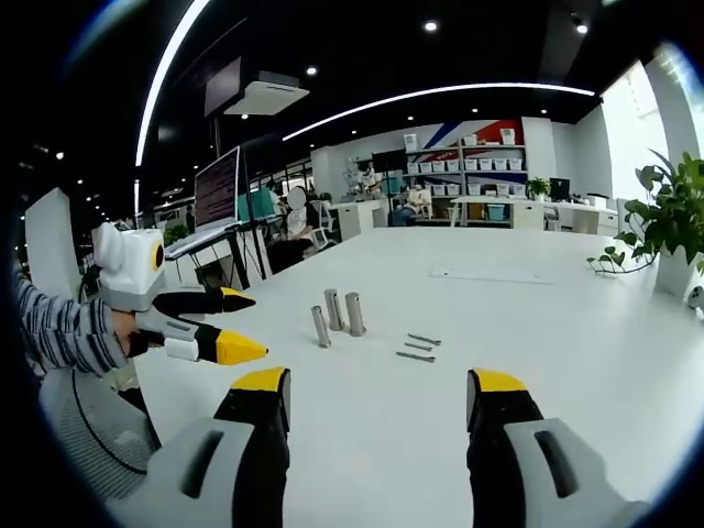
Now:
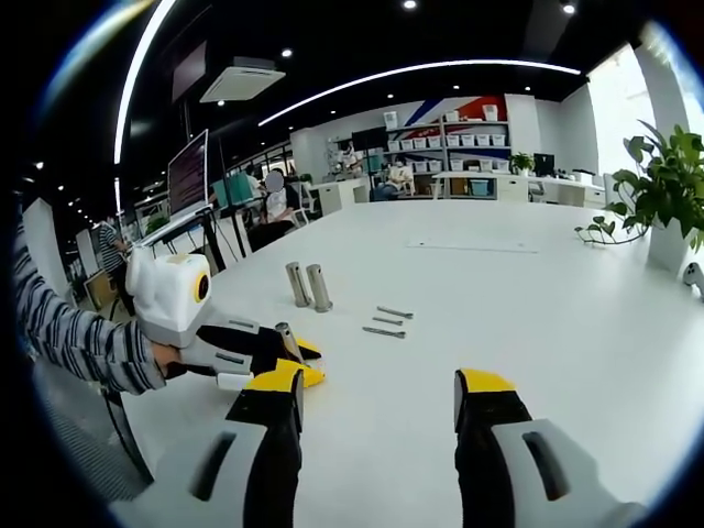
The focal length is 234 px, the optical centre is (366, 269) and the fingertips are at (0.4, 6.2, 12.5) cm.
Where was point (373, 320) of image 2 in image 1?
[405, 346]
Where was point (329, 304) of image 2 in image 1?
[363, 329]
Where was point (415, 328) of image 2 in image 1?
[442, 353]
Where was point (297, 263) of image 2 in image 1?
[335, 290]
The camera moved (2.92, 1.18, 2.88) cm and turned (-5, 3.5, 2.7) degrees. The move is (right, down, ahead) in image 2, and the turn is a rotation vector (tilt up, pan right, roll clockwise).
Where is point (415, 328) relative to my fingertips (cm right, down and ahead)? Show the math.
Match in image 1: (442, 353)
Lens distortion: too large to triangulate
Depth by eye ≈ 25.7 cm
Right of the camera ≈ 5.5 cm
Down from the camera ≈ 6.8 cm
Offset = (right, down, depth) - fingertips = (5.5, 6.8, 25.7) - (0.4, 6.2, 12.5) = (5.1, 0.6, 13.2) cm
Between the fingers? no
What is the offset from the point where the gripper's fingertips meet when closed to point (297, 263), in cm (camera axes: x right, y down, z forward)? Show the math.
Match in image 1: (335, 290)
Lens distortion: too large to triangulate
Depth by eye ≈ 32.0 cm
Right of the camera ≈ -9.8 cm
Down from the camera ≈ -0.8 cm
Offset = (right, down, depth) - fingertips = (-9.8, -0.8, 32.0) - (0.4, 6.2, 12.5) = (-10.2, -7.0, 19.5) cm
Between the fingers? no
